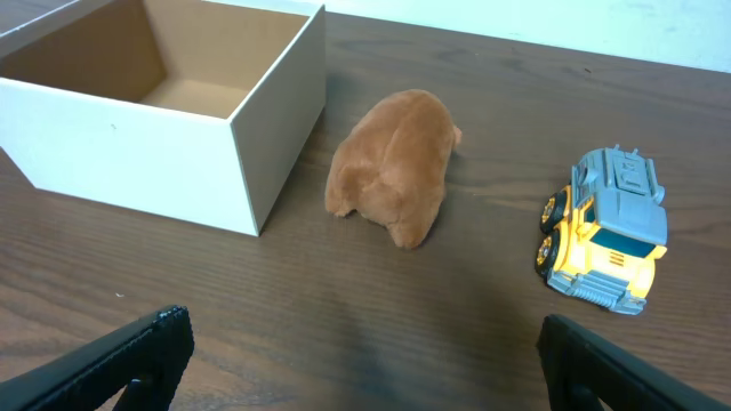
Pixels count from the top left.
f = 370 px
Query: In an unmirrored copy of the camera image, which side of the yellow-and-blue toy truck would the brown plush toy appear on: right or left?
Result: left
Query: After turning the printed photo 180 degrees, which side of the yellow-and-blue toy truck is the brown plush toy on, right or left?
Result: right
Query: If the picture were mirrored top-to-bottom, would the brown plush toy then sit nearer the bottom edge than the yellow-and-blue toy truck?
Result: yes
